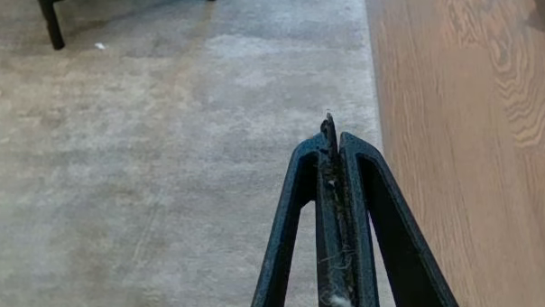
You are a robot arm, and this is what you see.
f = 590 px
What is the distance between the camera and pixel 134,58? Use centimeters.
Estimated at 142.1 cm.

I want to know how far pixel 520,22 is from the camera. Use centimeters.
Around 143.8 cm.

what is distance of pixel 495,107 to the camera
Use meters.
Pixel 495,107 sits about 1.262 m away.

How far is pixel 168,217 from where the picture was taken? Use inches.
The camera is 44.4 in from pixel 168,217.

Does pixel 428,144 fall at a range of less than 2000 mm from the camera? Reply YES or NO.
YES

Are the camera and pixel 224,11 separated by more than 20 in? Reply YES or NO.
YES

